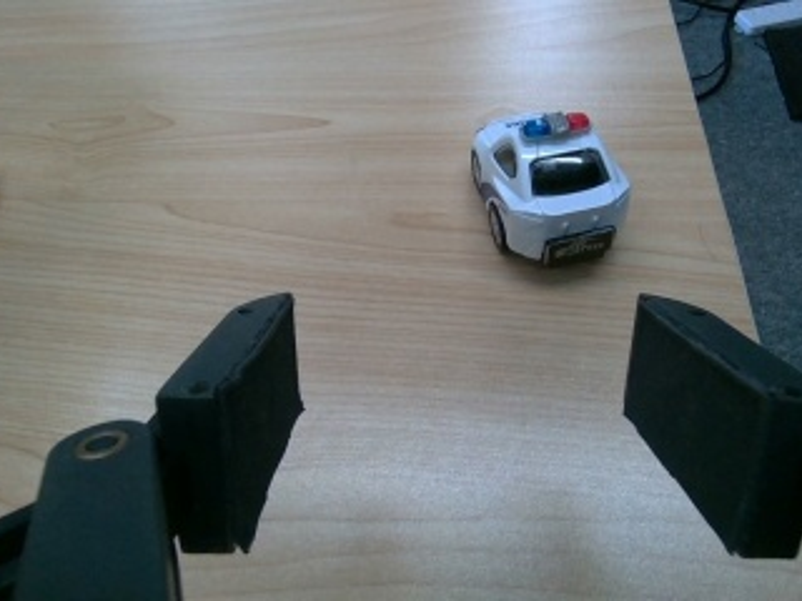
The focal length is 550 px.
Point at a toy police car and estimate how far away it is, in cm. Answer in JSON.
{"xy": [547, 174], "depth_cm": 16.4}
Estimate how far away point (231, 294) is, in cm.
18.6
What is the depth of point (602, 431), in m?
0.149
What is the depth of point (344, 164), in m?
0.217
